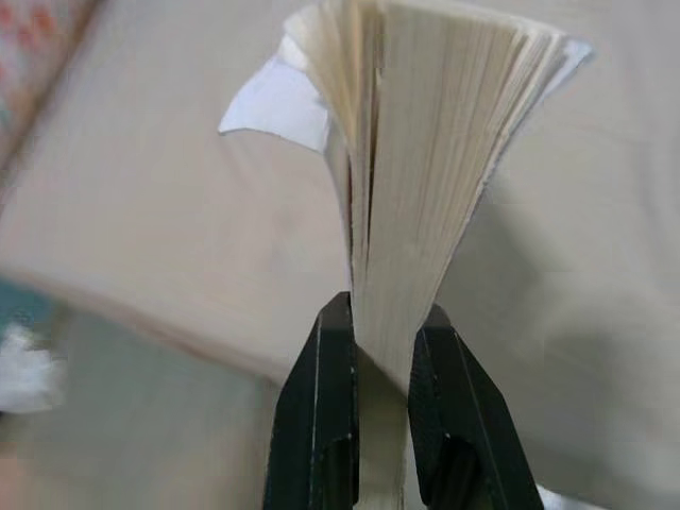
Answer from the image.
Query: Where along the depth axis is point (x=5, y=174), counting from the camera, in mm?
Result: The depth is 764 millimeters.
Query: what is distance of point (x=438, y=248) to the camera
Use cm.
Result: Roughly 7.6 centimeters from the viewpoint.
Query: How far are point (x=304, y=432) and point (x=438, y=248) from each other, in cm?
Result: Approximately 3.8 centimeters.
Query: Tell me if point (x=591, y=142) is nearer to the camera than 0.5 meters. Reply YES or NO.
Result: YES
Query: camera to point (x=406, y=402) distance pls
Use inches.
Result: Looks like 3.2 inches.
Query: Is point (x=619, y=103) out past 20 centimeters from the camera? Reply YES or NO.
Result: YES
